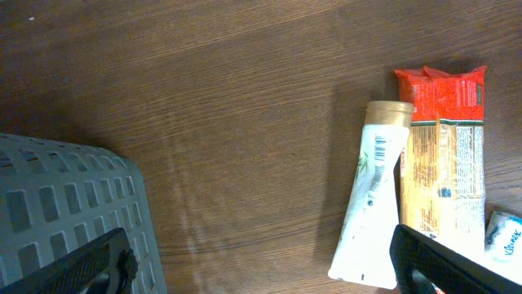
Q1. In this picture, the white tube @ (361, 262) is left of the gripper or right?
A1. right

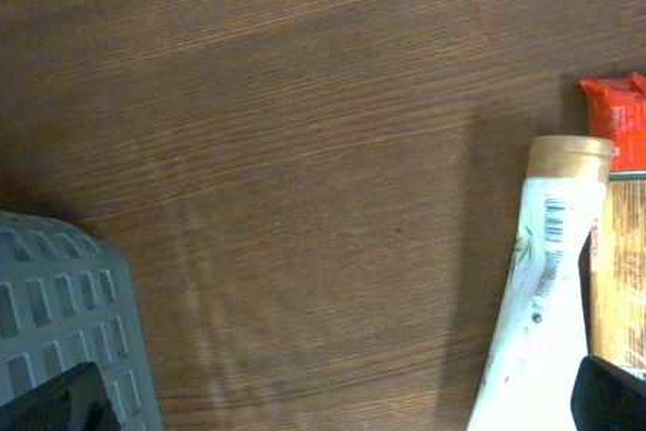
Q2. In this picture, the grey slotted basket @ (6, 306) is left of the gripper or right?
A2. left

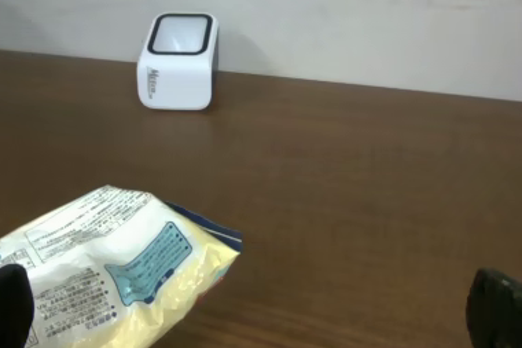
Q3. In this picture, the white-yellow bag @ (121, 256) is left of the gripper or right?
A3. left

